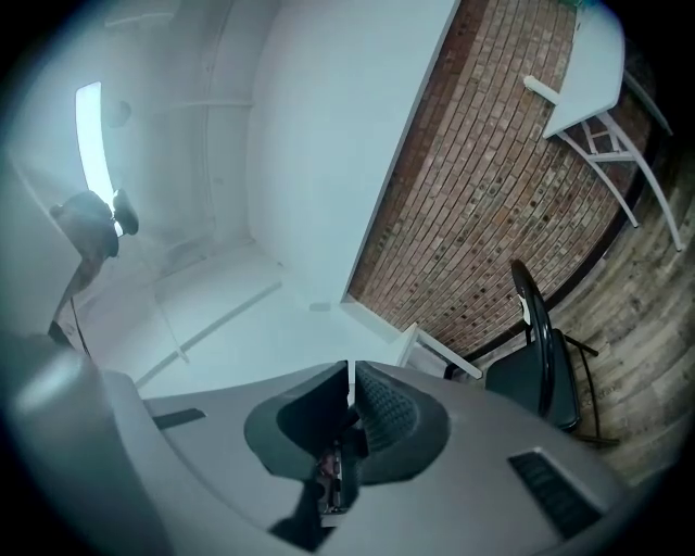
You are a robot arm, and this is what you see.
- viewer distance to point (335, 315): 5.2 feet
- viewer distance to point (323, 236): 4.4 feet
- 3D distance between point (229, 204) and point (311, 185): 4.1 feet
